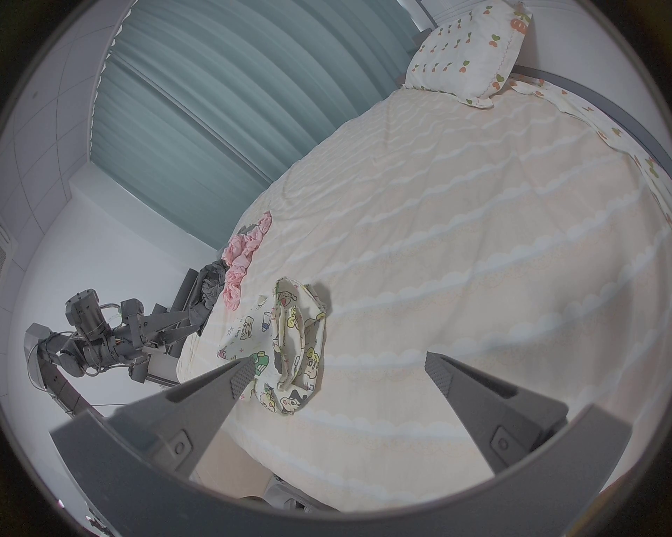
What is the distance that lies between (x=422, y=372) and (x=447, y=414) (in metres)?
0.05

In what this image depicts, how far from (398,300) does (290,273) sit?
10.42 inches

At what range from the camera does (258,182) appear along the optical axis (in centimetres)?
156.5

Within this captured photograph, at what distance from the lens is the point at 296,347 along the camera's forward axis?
25.4 centimetres

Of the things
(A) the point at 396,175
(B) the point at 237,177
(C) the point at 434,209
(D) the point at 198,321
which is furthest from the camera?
(B) the point at 237,177

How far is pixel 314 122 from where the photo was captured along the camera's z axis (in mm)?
1125

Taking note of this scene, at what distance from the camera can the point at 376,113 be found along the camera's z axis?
0.69 m

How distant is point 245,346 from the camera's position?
0.29 m

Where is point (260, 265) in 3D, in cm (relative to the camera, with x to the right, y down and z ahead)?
(-25.1, -1.3, 57.7)

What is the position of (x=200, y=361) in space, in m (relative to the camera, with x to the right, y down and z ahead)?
(-0.543, 0.369, 0.574)

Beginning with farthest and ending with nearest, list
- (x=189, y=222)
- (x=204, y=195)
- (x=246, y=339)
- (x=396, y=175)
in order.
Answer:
1. (x=189, y=222)
2. (x=204, y=195)
3. (x=396, y=175)
4. (x=246, y=339)

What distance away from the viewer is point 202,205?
1776 mm

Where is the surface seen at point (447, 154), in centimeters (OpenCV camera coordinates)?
(20.8, -21.3, 26.9)

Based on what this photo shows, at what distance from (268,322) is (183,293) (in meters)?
2.57

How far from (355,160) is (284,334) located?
522mm

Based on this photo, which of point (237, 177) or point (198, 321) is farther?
point (237, 177)

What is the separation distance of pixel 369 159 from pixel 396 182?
0.599 feet

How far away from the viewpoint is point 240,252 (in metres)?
0.70

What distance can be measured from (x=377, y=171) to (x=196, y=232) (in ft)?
9.09

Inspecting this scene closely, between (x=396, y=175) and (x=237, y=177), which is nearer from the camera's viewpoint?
(x=396, y=175)

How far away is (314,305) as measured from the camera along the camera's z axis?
10.88 inches

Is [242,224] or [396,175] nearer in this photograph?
[396,175]

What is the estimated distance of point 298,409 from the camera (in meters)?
0.22
